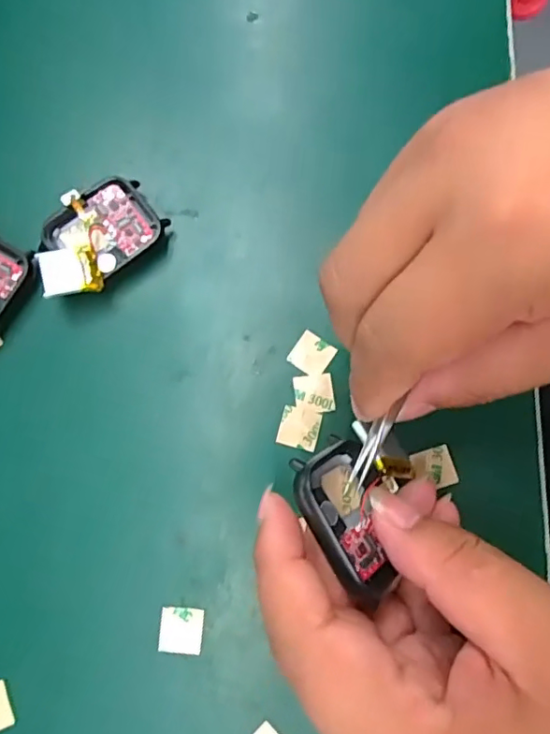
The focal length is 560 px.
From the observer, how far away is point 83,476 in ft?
0.736

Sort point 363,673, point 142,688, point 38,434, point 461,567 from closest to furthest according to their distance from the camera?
1. point 363,673
2. point 461,567
3. point 142,688
4. point 38,434

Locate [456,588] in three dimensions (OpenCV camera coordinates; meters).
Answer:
(0.050, 0.061, 0.155)

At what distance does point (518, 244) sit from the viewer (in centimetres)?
12.4

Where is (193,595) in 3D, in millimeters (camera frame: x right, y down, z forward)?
(-31, 85, 211)

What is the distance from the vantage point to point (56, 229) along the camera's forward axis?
9.21 inches

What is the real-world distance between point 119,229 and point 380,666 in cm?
18.3

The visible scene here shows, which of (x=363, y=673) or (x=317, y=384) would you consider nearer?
(x=363, y=673)

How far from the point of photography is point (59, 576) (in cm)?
21.4

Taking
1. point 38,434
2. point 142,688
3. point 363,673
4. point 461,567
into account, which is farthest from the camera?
point 38,434

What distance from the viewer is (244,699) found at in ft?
0.658

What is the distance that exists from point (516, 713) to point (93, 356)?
0.186 meters

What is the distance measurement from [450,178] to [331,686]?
12.4 centimetres

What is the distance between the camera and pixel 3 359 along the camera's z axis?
0.229m

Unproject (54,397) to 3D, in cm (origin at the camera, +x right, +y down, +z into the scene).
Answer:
(-9.0, 1.2, 23.0)

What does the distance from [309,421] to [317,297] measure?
0.052m

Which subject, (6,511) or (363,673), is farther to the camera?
(6,511)

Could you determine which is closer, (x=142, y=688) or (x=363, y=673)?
(x=363, y=673)

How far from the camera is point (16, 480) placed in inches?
8.73

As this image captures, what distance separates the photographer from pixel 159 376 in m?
0.232

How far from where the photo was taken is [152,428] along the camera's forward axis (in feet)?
0.753

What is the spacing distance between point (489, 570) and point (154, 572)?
4.81 inches

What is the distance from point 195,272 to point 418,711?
17.3 centimetres
